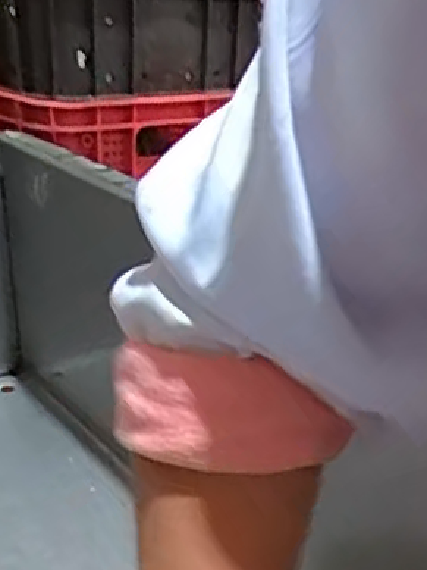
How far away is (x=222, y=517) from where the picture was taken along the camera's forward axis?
0.303 m

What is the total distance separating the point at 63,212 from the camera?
743 millimetres

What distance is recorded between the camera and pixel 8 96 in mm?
1011

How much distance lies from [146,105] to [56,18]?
0.151m

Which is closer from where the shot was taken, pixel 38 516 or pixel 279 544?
pixel 279 544

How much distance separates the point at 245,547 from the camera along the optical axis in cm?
30.2

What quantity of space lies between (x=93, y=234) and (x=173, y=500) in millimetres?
489

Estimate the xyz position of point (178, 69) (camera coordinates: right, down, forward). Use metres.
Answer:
(-0.040, -0.250, 1.060)

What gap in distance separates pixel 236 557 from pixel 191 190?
138 millimetres

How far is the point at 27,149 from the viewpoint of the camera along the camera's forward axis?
720 mm

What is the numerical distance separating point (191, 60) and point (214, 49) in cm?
4.7

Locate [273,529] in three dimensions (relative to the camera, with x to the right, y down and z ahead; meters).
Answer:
(0.023, 0.094, 0.305)

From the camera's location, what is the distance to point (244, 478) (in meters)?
0.303

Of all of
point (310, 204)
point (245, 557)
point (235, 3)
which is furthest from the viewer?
point (235, 3)

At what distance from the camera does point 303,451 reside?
1.021 feet

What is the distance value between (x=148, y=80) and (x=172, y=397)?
77.6 cm

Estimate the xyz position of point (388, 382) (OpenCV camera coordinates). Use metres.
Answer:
(0.061, 0.034, 0.284)

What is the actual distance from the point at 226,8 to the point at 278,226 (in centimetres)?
89.1

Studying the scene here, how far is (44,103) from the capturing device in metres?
0.986

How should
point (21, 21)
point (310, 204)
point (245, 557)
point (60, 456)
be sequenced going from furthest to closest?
point (21, 21), point (60, 456), point (245, 557), point (310, 204)

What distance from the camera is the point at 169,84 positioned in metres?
1.059

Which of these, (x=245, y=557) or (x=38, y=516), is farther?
(x=38, y=516)
